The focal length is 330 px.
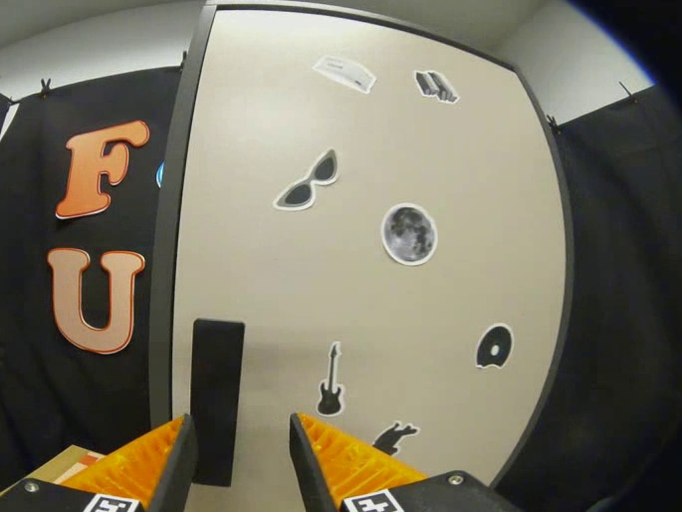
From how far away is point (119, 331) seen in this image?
65.4 cm

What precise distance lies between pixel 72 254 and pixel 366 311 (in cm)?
82.4

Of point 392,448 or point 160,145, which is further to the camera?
point 160,145

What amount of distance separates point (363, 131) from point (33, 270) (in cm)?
93.6

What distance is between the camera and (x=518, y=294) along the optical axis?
0.827ft

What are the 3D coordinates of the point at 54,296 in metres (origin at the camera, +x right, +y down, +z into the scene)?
(-0.751, 0.112, 0.615)

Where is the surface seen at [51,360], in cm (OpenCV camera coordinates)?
(-78.0, 32.9, 59.1)

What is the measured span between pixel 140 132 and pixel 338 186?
2.568ft

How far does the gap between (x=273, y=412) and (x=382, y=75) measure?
0.319 m

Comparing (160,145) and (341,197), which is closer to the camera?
(341,197)

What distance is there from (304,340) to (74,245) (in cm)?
79.7

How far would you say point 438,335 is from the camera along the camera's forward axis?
0.233m

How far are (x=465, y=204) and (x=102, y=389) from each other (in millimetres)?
933

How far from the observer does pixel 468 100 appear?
0.847ft

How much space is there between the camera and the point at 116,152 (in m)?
0.689

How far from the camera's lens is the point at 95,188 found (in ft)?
2.193

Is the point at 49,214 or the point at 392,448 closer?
the point at 392,448

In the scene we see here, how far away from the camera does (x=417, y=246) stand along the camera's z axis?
0.234 m

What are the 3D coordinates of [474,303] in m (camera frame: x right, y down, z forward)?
(0.108, 0.039, 0.242)

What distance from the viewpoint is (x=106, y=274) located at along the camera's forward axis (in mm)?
658

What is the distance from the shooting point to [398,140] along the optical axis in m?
0.239
